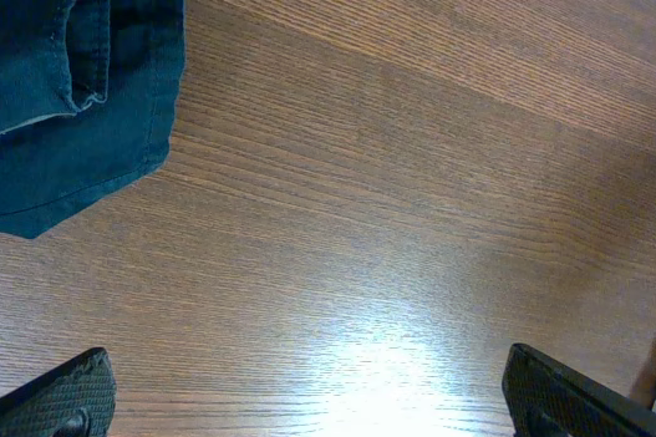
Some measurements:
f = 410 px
**Tell me how far the end effector's fingertips are from the dark blue denim garment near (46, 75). Tell me briefly.**
Something like 111mm.

